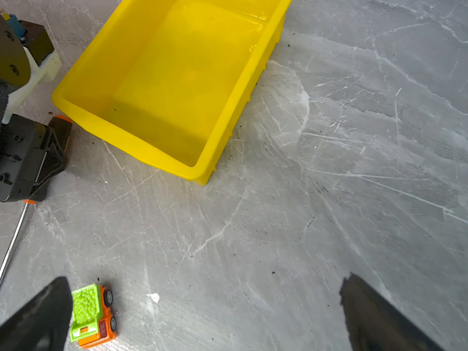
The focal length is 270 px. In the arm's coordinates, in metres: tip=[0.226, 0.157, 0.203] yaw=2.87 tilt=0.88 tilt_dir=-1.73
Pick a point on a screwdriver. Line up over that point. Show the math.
Screwdriver: at (2, 269)
Spot straight below the gripper: (234, 275)
Offset right in the image ≈ -0.249 m
Offset up in the image ≈ 0.001 m
Image right, in the arm's axes = (cos(yaw), sin(yaw)) = (cos(2.87), sin(2.87)) = (-0.963, 0.268)
Image up, in the arm's axes = (-sin(yaw), cos(yaw)) = (-0.268, -0.963)
Move = offset right * image right + offset up * image up = -0.249 * (-0.963, 0.268) + 0.001 * (-0.268, -0.963) = (0.240, -0.068) m
Goal = tip + move = (0.226, 0.157) + (0.240, -0.068) = (0.466, 0.089) m
Length of the move = sqrt(0.240^2 + (-0.068)^2) = 0.249 m
Already lined up (within 0.02 m)? 0.249 >= 0.02, so no
